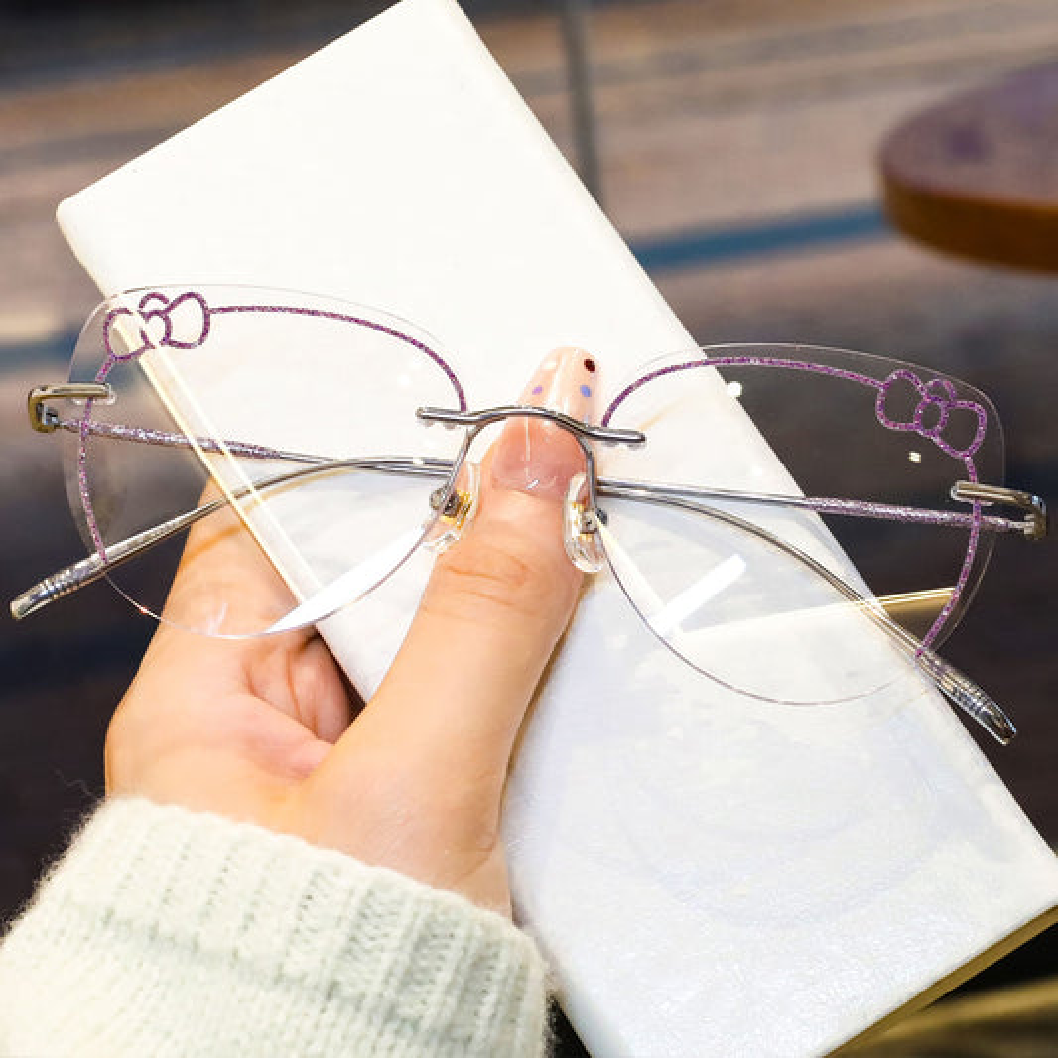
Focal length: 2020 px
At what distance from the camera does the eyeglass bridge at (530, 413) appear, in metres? approximately 0.272m
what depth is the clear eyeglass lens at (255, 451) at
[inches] approximately 11.2in
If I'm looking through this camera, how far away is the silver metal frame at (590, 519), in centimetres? approximately 27.5cm
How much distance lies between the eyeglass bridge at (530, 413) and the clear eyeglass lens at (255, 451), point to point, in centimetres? approximately 4.1cm
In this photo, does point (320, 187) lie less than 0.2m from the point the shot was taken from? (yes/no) no
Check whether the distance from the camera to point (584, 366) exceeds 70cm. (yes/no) no
